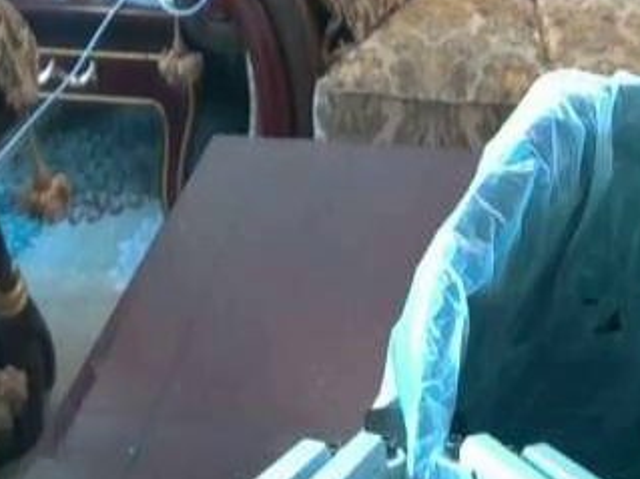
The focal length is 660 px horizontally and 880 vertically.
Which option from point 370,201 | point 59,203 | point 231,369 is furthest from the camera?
point 59,203

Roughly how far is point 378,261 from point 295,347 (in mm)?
163

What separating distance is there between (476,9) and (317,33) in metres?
0.46

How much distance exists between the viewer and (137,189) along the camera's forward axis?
201.7 centimetres

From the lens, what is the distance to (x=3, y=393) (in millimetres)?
1201

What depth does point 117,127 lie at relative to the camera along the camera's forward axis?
7.204ft

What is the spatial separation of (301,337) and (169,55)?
3.151ft

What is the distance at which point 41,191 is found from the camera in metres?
1.33

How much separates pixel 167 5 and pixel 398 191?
0.80 m

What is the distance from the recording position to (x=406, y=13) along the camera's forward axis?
5.346 ft

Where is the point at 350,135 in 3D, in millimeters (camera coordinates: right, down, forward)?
(68, -171, 1395)

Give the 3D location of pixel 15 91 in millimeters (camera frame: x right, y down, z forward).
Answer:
(-537, -200, 1200)

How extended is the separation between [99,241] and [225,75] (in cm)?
54.4

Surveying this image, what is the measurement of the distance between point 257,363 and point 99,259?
1.19 meters

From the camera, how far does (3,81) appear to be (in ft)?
3.74

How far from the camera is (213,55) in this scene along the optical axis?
1.54 m

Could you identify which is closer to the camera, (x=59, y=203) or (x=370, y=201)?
(x=370, y=201)

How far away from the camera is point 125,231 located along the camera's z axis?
73.89 inches

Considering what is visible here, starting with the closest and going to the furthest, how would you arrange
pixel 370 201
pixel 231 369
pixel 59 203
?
1. pixel 231 369
2. pixel 370 201
3. pixel 59 203

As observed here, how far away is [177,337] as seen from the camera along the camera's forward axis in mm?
759

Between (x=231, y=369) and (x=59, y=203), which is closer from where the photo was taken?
(x=231, y=369)

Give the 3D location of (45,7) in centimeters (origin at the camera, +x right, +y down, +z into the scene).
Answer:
(-66.3, -42.8, 163.3)

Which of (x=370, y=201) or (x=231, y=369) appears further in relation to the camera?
(x=370, y=201)
